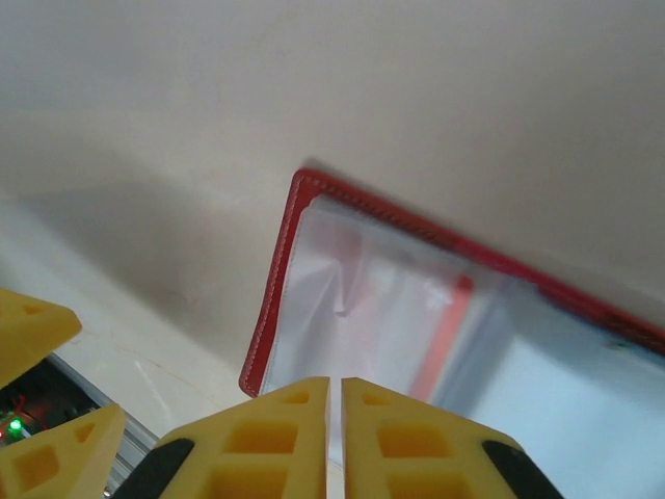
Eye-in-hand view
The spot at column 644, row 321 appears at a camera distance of 10.4 centimeters.
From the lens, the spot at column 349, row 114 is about 13.0 centimeters away.
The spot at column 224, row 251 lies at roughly 17.2 centimeters from the camera.
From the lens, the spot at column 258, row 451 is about 7.4 centimeters away.
